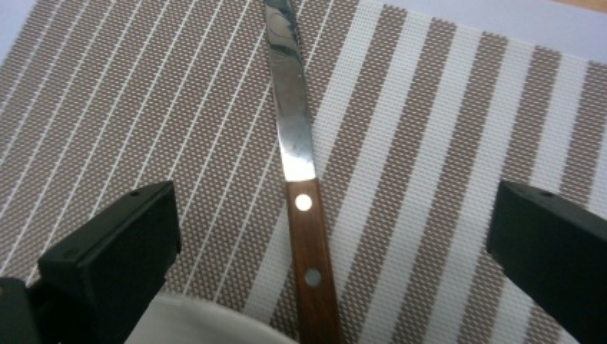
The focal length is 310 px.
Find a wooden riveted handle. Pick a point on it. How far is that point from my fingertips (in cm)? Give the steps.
Where the fingertips would meet: at (327, 195), depth ≈ 11.2 cm
Wooden riveted handle: at (315, 283), depth ≈ 11.5 cm
Ahead = object depth − fingertip depth = 11.5 − 11.2 = 0.3 cm
Right of the fingertips ≈ -0.4 cm
Down from the fingertips ≈ 3.2 cm
Straight-line distance = √(ahead² + right² + down²) = √(0.3² + (-0.4)² + 3.2²) = 3.2 cm
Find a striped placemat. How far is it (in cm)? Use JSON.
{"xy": [454, 108], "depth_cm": 13.0}
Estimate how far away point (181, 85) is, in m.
0.140
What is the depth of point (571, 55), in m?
0.132
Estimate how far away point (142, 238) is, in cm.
7.2
